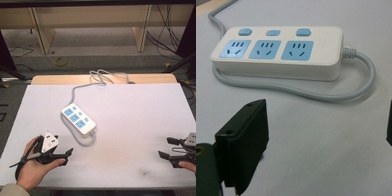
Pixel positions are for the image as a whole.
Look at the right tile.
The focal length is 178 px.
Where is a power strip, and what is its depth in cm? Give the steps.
Location: (278, 52)
Edges: (211, 53), (341, 53)
Size in pixels = 341 − 211 = 130 px
Actual size ≈ 16.7 cm
Depth = focal length × actual size / size in pixels = 178 × 16.7 / 130 = 22.9 cm
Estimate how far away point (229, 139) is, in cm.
6.6
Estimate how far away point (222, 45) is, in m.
0.237
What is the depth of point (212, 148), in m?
0.065
